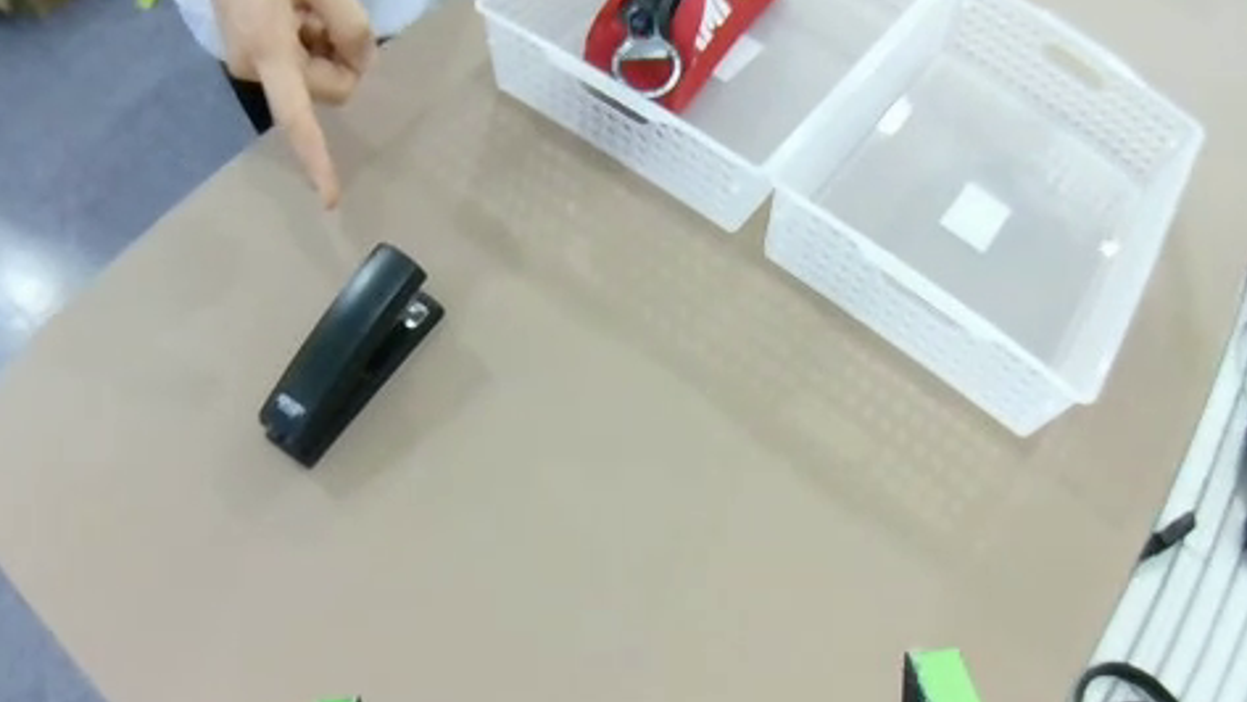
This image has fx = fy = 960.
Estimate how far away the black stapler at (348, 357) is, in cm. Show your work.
Physical size ≈ 11.7 cm
Edges: (279, 444), (421, 267)
Size in pixels = √((421 − 279)² + (444 − 267)²) = 227 px
Depth = focal length × physical size / size in pixels = 960 × 11.7 / 227 = 49.5 cm
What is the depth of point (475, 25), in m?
0.645
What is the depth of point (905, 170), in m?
0.595
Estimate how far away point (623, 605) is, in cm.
47.8
